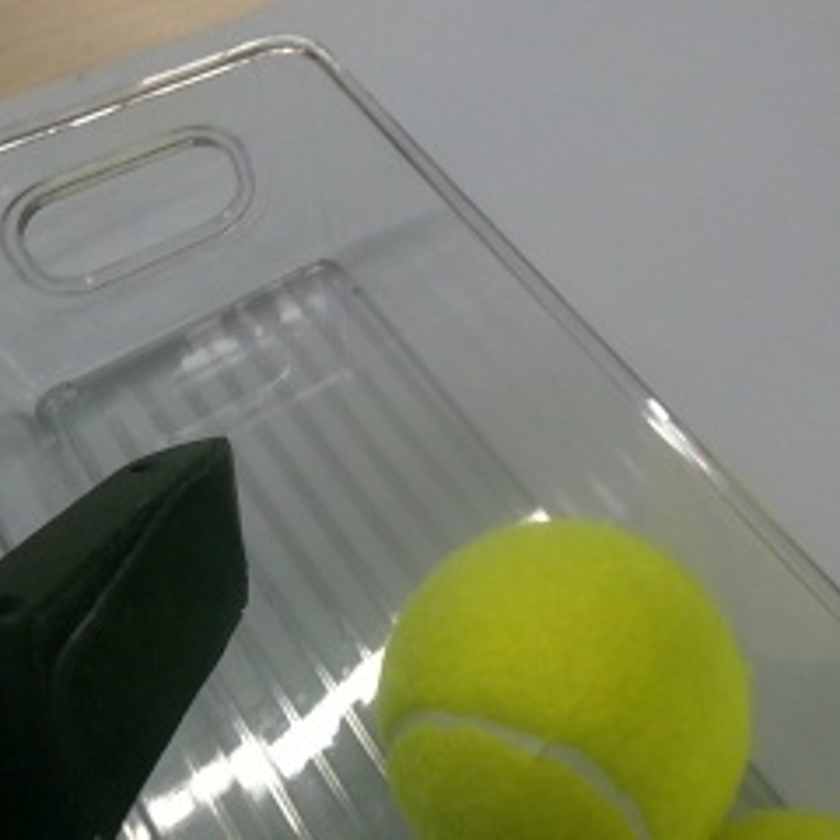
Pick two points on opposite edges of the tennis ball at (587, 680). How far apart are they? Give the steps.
Physical size ~ 6.0 cm
Endpoints: (383, 680), (747, 680)
Size in the image = 747 - 383 = 364 px
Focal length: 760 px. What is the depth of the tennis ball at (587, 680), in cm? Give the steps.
Distance from the camera = focal length * physical size / size in the image = 760 * 6.0 / 364 = 12.5 cm
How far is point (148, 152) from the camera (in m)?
0.17
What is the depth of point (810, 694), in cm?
18.4
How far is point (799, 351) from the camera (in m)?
0.23
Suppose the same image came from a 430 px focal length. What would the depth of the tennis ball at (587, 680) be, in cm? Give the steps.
Distance from the camera = focal length * physical size / size in the image = 430 * 6.0 / 364 = 7.1 cm
